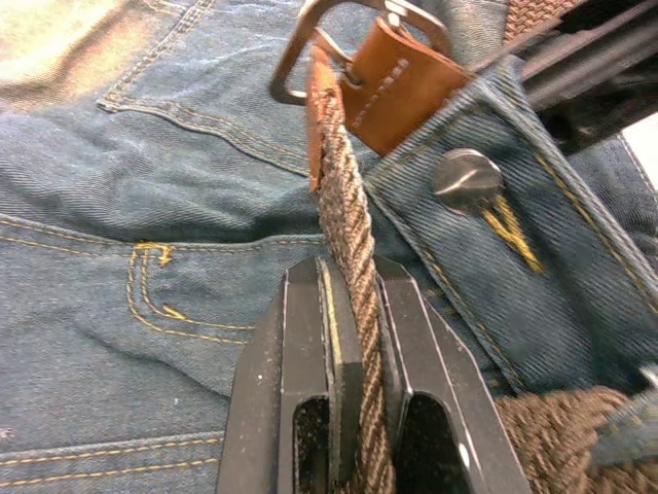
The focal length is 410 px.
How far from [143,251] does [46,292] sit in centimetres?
4.0

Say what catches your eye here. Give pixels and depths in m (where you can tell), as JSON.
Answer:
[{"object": "buckle", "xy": [350, 30]}, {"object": "braided belt", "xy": [345, 221], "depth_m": 0.078}]

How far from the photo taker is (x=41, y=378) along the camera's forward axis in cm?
14.7

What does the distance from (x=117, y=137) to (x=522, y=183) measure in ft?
0.637

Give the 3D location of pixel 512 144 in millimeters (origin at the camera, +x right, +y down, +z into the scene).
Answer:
(41, -22, 89)

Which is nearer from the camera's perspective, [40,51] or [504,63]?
[504,63]

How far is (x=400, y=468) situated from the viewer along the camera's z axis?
0.064m

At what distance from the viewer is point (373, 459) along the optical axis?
6.2cm

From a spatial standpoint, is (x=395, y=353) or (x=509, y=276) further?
(x=509, y=276)

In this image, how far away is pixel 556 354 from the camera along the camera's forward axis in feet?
0.304

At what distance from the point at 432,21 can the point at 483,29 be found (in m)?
0.143

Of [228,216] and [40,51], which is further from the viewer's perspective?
[40,51]

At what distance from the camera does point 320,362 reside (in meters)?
0.062

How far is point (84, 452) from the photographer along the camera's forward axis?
134 mm

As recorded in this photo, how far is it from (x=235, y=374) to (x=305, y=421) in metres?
0.013

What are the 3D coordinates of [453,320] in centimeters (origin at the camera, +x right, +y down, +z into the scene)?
(3.3, 2.0, 10.8)

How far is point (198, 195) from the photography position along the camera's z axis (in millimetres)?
183

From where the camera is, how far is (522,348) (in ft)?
0.318
